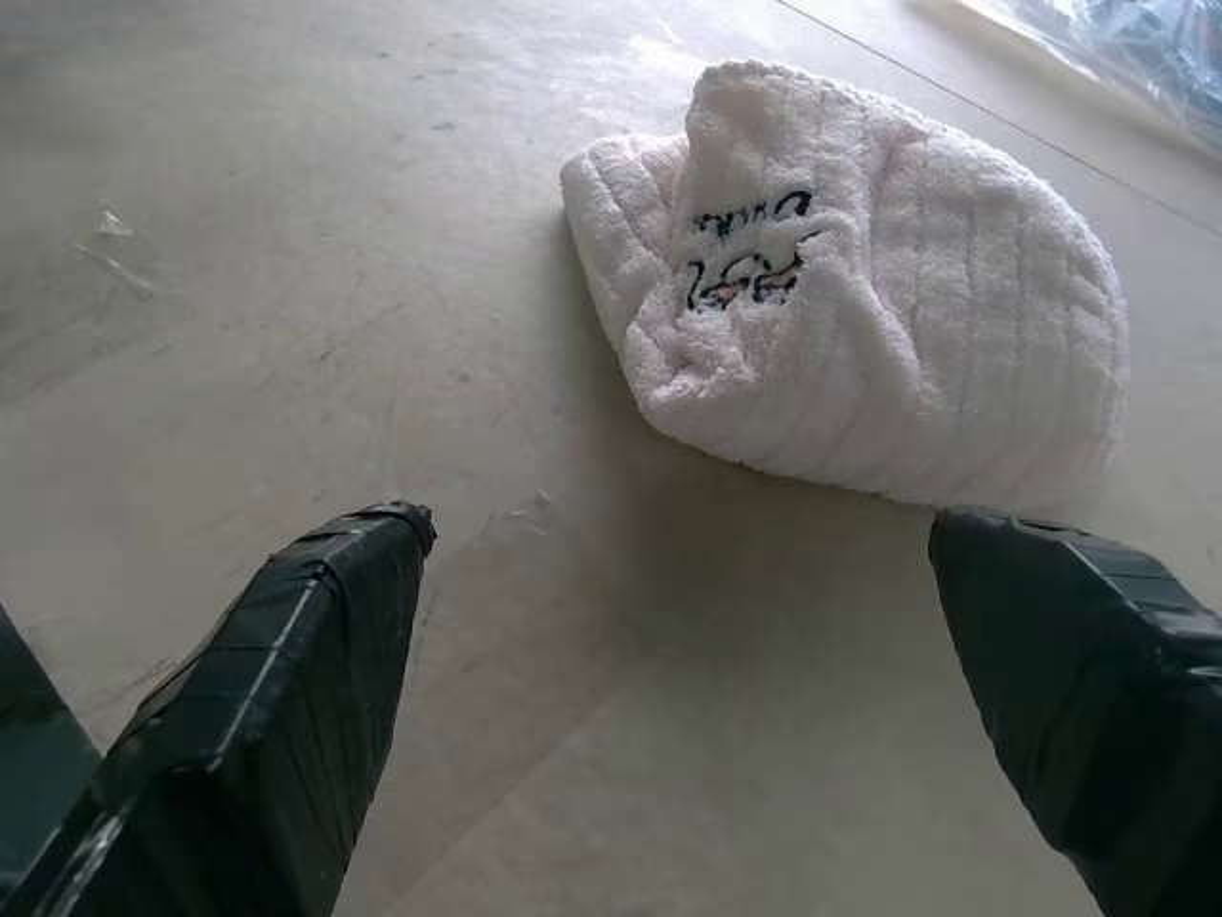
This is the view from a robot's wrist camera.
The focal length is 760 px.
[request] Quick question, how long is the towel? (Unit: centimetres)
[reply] approx. 14.6 cm
